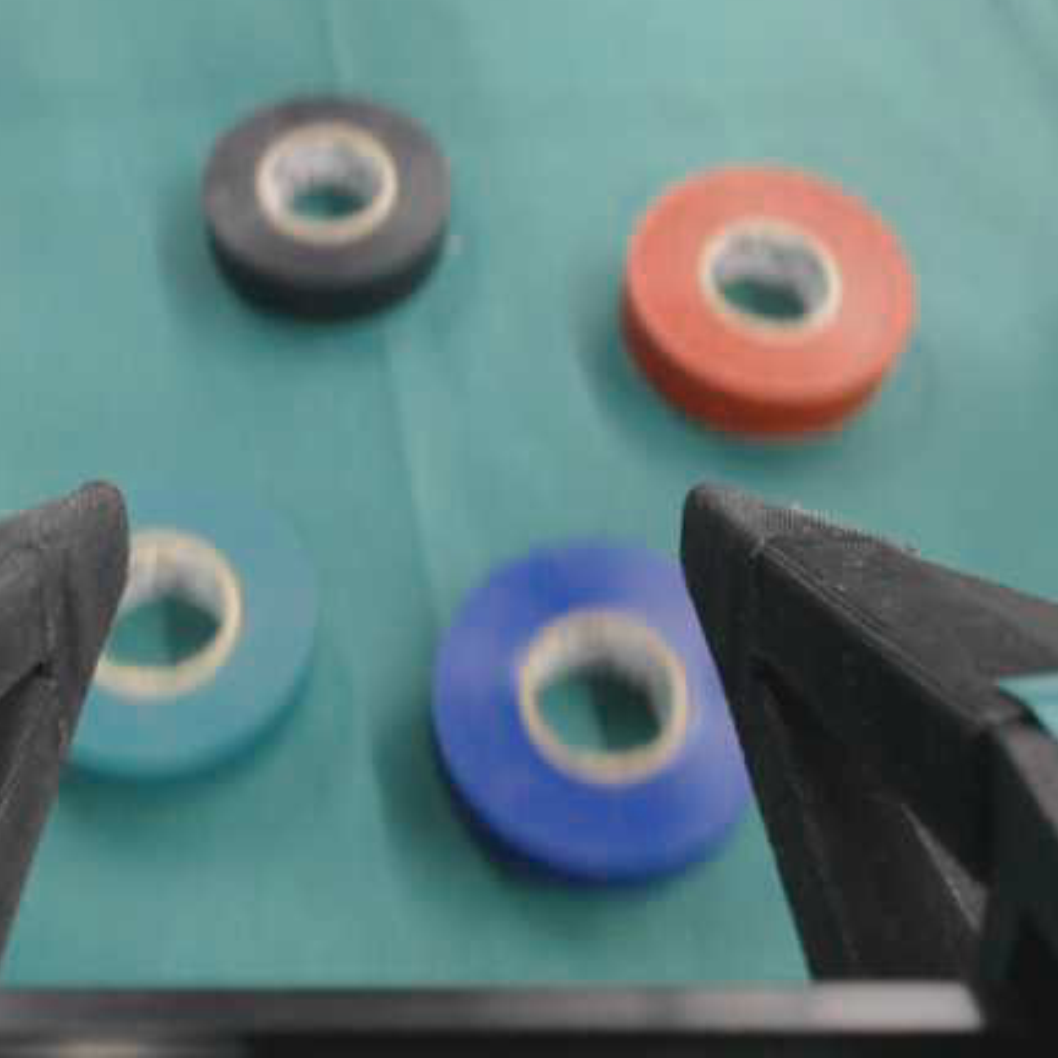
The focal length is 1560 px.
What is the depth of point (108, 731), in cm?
32.6
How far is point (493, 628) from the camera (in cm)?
34.5
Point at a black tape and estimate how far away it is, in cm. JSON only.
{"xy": [290, 273], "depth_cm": 39.7}
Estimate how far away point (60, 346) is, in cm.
40.4
